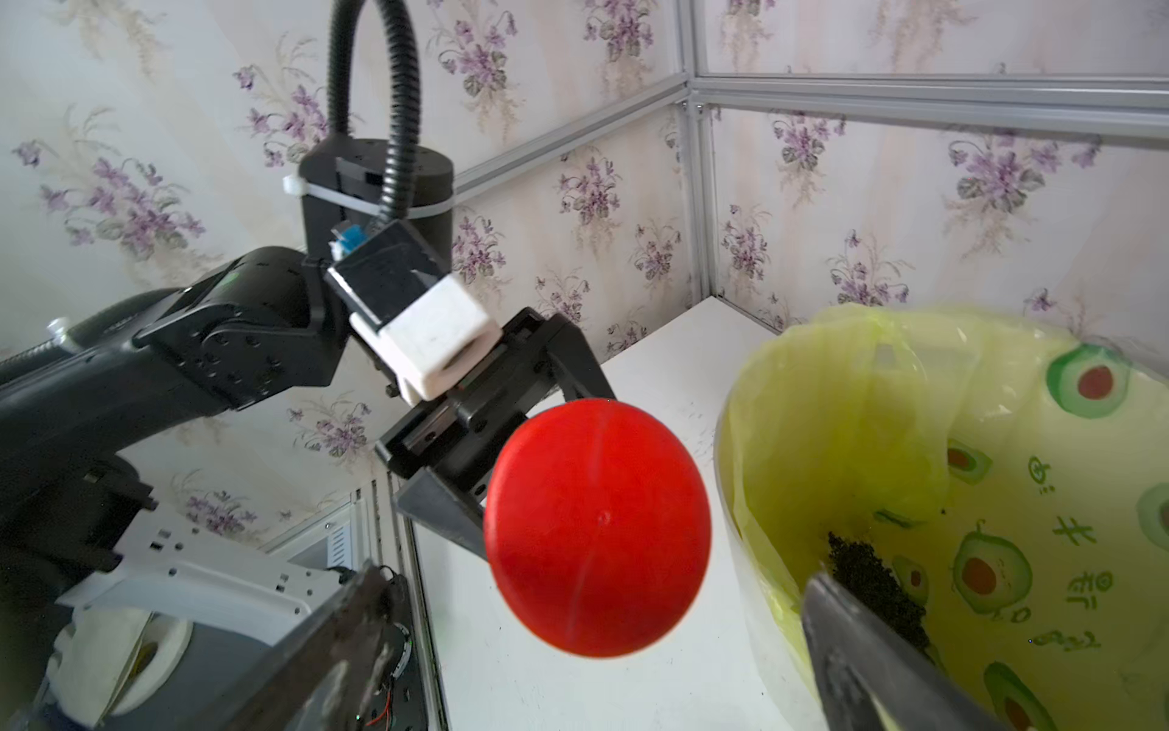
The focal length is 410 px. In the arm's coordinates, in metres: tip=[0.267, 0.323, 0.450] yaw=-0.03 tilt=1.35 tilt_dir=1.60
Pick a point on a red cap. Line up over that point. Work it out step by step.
Red cap: at (598, 511)
Going straight down, the gripper lands at: (606, 625)
Offset right in the picture ≈ 0.001 m
Offset up in the picture ≈ 0.021 m
Picture right, in the arm's axes = (cos(yaw), sin(yaw)) = (cos(-0.03), sin(-0.03)) = (1.000, -0.030)
Picture up, in the arm's axes = (-sin(yaw), cos(yaw)) = (0.030, 1.000)
Move = offset right × picture right + offset up × picture up = 0.001 × (1.000, -0.030) + 0.021 × (0.030, 1.000) = (0.002, 0.021) m
New position = tip + move = (0.267, 0.323) + (0.002, 0.021) = (0.269, 0.344) m
Length of the move = √(0.002² + 0.021²) = 0.021 m
Lined up to begin with (within 0.02 m)? 0.021 ≥ 0.02, so no
